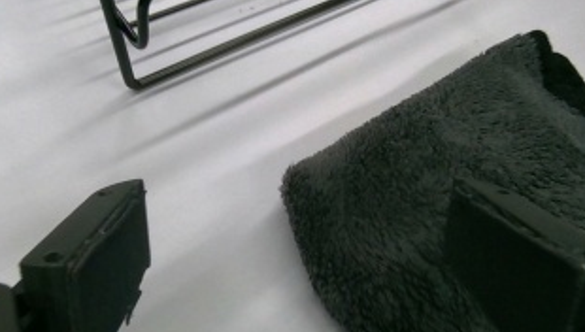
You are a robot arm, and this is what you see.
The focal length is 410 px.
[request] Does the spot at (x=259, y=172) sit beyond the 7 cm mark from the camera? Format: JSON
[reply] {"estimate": true}
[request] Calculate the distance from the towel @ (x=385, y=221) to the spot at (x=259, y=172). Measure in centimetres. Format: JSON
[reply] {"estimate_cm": 4.9}
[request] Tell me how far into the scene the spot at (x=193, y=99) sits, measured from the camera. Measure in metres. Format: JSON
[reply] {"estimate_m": 0.164}
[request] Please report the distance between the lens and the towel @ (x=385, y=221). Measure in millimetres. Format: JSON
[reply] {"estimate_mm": 140}
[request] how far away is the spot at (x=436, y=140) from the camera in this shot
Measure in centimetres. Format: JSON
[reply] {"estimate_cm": 15.4}
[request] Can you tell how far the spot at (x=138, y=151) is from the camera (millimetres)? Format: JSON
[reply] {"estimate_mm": 148}
